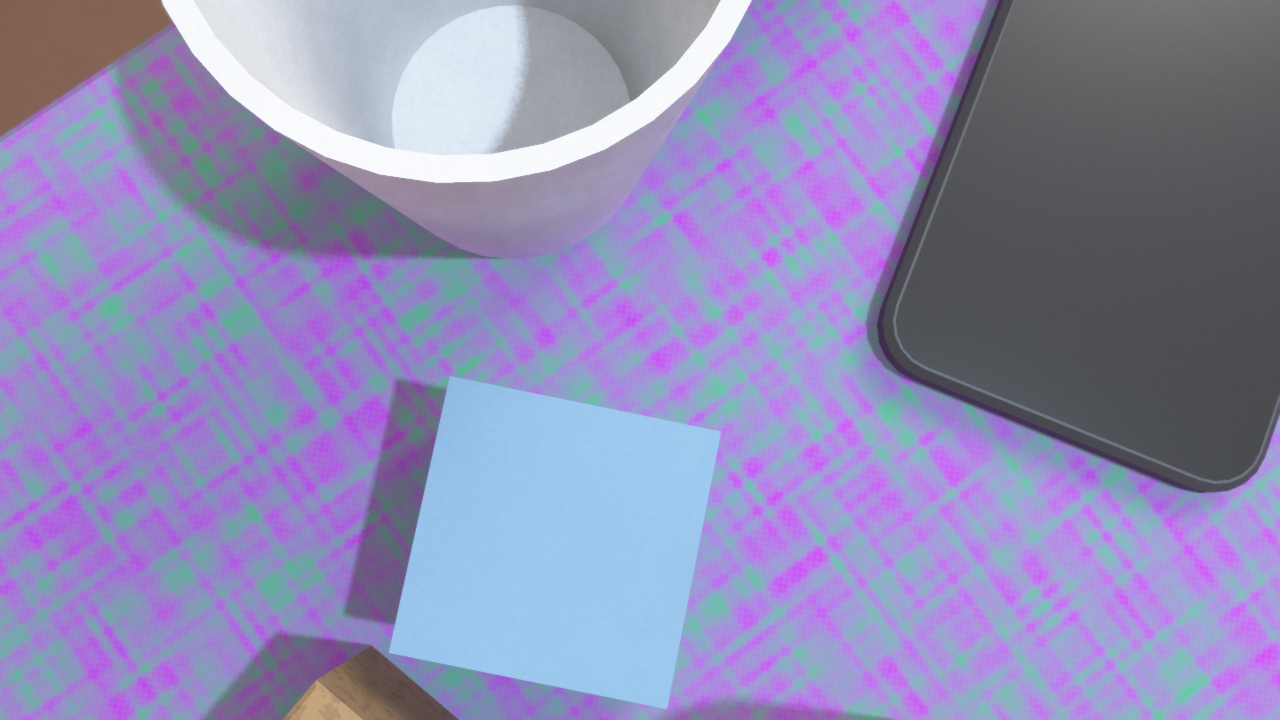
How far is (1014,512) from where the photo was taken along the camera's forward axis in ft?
0.782

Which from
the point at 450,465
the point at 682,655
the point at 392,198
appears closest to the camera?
the point at 392,198

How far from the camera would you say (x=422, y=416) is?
0.776 feet

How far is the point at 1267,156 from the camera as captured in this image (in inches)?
9.41

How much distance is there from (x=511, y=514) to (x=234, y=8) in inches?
3.15

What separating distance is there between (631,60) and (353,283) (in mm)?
64

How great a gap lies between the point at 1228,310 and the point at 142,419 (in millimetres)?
196

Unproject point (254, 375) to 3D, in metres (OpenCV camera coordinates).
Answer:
(-0.069, 0.003, 0.236)

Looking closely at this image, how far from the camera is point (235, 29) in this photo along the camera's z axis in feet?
0.513

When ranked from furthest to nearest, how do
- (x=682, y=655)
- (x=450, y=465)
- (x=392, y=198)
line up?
(x=682, y=655), (x=450, y=465), (x=392, y=198)

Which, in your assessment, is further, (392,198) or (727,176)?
(727,176)

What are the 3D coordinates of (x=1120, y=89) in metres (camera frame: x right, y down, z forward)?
(0.088, -0.049, 0.239)

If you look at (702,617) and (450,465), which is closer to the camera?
(450,465)

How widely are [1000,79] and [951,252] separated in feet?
0.110

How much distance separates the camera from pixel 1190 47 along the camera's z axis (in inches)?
9.48

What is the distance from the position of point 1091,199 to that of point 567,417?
0.108m

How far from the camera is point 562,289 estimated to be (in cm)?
24.0

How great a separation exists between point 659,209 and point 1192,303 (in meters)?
0.097

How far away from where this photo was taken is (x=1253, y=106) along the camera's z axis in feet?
0.787

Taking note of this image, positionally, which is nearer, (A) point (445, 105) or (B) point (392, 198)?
(B) point (392, 198)

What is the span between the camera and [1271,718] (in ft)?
0.773

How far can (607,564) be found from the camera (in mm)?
194

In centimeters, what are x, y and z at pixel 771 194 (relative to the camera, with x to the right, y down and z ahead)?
(2.4, -3.1, 24.3)
